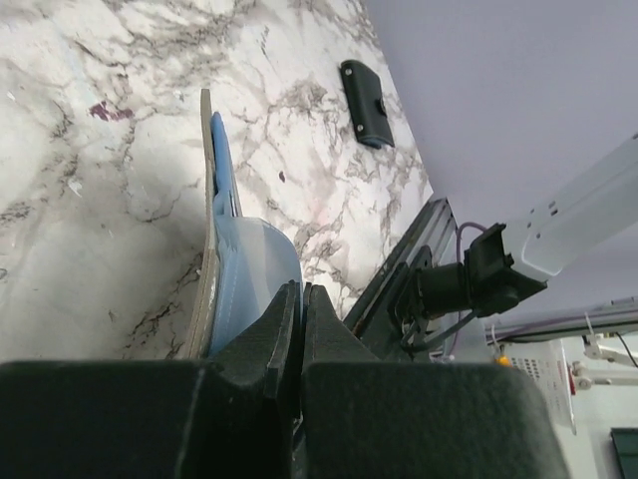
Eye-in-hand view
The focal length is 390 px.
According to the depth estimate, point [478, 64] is 652 mm from the camera.
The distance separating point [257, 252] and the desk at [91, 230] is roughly 104 mm.
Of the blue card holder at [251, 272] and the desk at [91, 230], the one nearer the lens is the blue card holder.
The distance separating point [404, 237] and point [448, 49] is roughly 358 mm.
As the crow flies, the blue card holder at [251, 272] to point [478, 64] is 675 mm.
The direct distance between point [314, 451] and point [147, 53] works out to 271 mm.
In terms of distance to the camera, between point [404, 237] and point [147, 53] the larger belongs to point [404, 237].
